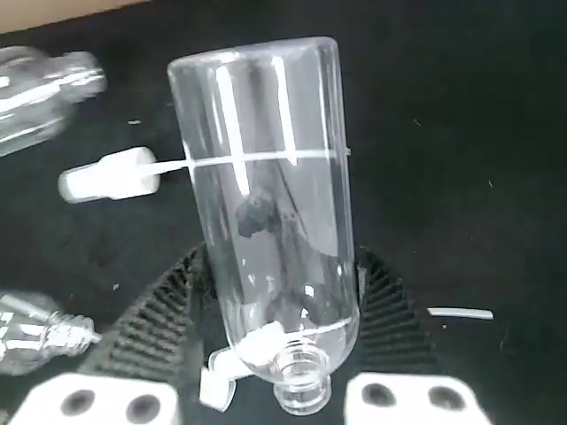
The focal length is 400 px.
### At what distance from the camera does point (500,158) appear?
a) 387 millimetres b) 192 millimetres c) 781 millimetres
b

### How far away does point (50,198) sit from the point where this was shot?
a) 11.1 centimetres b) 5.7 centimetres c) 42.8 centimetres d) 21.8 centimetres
d

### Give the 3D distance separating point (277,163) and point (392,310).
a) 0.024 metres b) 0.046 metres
b

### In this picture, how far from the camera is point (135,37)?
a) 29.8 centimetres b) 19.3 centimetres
b

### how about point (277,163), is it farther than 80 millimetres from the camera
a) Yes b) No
a

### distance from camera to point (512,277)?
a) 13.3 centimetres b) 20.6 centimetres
b

